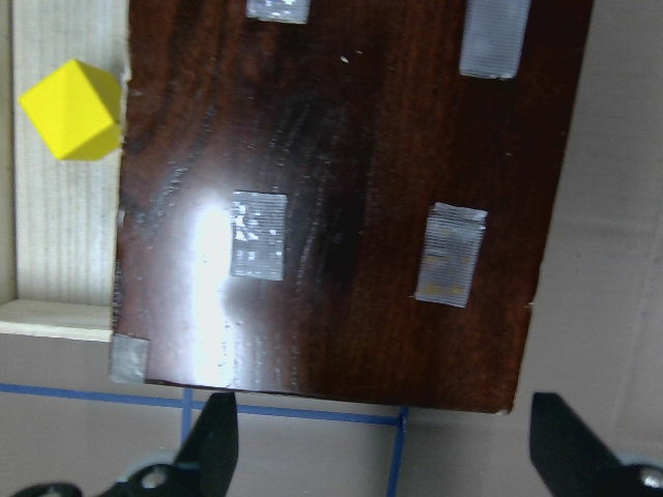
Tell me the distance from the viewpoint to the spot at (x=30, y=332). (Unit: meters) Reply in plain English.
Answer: 0.346 metres or so.
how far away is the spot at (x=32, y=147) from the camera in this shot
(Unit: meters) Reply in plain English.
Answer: Estimated at 0.365 metres.
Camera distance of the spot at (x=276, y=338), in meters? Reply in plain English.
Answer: 0.305 metres or so.
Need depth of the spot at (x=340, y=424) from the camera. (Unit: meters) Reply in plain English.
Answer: Close to 0.548 metres.
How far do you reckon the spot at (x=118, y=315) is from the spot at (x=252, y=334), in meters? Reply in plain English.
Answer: 0.082 metres or so.
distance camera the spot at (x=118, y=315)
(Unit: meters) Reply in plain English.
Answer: Its depth is about 0.298 metres.
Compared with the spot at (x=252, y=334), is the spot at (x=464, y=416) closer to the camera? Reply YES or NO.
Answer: NO.
